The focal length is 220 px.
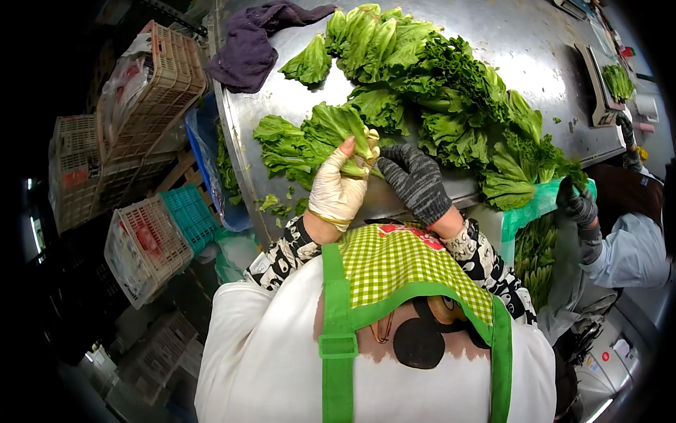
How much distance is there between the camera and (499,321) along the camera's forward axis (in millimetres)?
166

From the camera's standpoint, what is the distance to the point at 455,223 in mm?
278

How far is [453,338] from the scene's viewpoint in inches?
6.43

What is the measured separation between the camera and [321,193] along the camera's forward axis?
28.0 cm

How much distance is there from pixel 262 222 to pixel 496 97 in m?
0.493

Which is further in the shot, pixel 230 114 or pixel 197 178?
pixel 197 178

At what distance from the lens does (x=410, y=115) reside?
38.6cm

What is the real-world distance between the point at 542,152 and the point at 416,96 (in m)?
0.276

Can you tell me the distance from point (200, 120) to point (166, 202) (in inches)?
19.44

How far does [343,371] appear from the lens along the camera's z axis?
131 millimetres

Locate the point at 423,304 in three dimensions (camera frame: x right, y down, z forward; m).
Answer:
(0.073, 0.090, 0.193)

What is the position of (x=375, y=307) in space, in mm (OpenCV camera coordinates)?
(22, 81, 175)

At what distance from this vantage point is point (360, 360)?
147 millimetres

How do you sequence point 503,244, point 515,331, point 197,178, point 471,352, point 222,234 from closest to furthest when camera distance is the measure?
point 471,352 < point 515,331 < point 503,244 < point 222,234 < point 197,178

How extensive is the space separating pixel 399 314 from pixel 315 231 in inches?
6.32

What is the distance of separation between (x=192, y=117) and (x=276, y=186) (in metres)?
0.722

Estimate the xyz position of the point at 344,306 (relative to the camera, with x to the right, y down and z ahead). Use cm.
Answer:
(-0.5, 8.3, 18.1)

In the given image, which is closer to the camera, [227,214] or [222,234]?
[227,214]

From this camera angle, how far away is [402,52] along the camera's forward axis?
257mm

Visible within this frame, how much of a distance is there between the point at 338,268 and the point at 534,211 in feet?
1.317

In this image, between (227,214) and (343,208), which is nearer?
(343,208)

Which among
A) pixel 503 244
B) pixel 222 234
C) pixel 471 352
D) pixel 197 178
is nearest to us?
pixel 471 352

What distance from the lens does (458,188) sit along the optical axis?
16.62 inches
